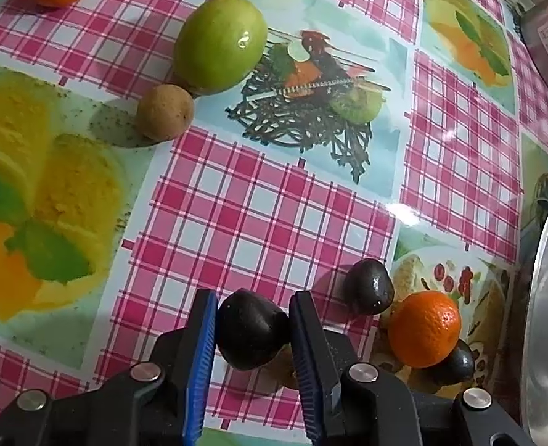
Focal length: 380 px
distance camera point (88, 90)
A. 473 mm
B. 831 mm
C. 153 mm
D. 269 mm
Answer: C.
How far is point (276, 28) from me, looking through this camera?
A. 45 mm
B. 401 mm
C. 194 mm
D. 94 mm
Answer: C.
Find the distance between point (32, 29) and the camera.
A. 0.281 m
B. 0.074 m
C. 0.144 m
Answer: C.
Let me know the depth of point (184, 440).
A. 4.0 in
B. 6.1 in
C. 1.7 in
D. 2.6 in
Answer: D.
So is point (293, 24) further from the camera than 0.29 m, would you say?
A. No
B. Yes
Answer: A.
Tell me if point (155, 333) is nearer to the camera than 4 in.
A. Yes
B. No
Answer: B.
